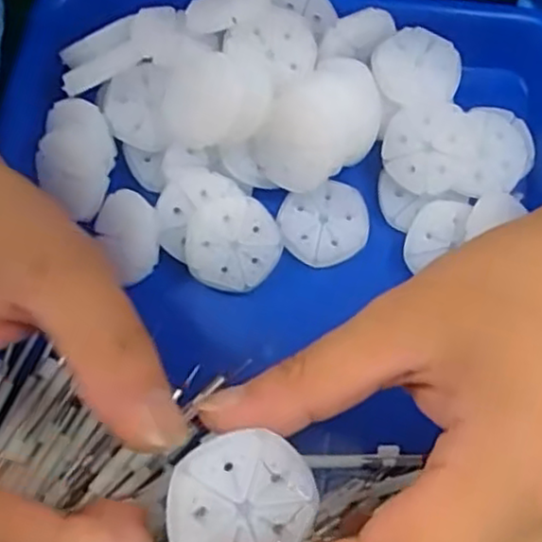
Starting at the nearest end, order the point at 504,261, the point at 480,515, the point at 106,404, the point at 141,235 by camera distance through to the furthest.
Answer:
the point at 480,515, the point at 106,404, the point at 504,261, the point at 141,235

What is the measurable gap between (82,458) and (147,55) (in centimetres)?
16.5

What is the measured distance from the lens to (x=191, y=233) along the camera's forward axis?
0.920ft

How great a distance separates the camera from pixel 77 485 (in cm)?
26.0

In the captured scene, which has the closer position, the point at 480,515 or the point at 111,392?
the point at 480,515

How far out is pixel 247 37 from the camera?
291 millimetres

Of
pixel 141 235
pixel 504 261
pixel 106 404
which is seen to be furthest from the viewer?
pixel 141 235

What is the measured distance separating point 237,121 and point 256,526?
156 mm

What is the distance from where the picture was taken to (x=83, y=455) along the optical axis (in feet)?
0.877

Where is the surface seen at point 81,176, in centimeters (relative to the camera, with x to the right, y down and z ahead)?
(-7.8, -4.0, 29.2)

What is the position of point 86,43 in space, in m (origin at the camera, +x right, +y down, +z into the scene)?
(-0.081, -0.102, 0.310)

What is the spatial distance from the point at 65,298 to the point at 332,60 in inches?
6.40

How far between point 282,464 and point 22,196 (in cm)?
11.0

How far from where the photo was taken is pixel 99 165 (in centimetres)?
29.2

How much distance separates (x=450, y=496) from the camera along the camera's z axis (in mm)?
154

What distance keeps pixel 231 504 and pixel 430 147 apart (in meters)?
0.169

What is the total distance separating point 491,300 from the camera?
0.188 m

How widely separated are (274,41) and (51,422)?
0.179 m

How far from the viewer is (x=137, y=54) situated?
294 mm

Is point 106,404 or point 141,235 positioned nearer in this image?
point 106,404

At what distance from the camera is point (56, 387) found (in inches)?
11.02

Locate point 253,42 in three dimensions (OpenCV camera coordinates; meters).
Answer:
(-0.007, -0.097, 0.291)

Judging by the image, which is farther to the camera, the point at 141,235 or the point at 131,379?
the point at 141,235
